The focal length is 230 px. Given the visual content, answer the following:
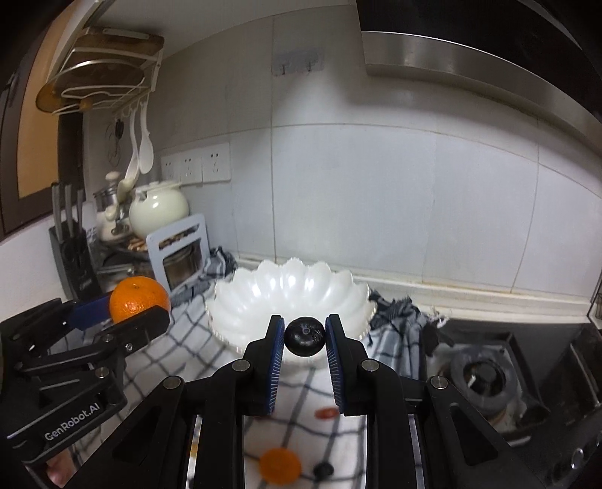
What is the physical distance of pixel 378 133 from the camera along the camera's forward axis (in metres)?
0.37

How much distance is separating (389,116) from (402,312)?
365 mm

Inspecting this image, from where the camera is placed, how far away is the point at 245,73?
38.5 cm

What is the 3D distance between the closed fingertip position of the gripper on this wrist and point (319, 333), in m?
0.02

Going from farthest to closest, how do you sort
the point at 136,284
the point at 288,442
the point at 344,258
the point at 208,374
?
the point at 344,258 > the point at 208,374 > the point at 288,442 > the point at 136,284

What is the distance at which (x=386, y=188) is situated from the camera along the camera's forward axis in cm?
41.0

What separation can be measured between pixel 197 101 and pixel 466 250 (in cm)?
71.8

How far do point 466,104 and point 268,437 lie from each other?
0.62 m

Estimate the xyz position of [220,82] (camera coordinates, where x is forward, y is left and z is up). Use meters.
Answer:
(0.406, 0.200, 0.416)

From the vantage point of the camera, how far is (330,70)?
0.34 meters

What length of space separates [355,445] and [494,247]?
0.46 meters

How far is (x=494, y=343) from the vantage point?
26.2 cm

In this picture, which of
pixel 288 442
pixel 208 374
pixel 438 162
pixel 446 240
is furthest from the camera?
pixel 446 240

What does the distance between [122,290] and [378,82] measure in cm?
48.4

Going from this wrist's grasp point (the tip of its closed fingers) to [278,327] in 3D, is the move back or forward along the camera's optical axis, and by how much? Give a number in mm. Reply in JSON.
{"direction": "back", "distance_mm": 21}

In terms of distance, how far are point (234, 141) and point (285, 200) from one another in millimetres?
184

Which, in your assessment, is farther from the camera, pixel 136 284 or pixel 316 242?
pixel 316 242

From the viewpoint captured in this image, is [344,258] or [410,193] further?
[344,258]

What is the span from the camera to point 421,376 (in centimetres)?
24.3

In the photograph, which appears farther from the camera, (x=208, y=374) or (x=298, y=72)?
(x=298, y=72)

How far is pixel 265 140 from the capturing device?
44.2 centimetres

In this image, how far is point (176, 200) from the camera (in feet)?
1.53

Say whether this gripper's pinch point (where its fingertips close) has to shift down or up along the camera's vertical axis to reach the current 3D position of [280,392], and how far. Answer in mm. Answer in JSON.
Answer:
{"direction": "down", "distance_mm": 147}

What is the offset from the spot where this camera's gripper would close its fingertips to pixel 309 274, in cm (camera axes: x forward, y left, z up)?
(36.6, -0.9, 0.1)

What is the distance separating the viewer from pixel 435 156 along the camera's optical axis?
1.156ft

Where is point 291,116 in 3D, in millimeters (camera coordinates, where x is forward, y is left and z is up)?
(405, 26, 287)

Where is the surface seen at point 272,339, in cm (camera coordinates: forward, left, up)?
(9.8, 1.4, -3.6)
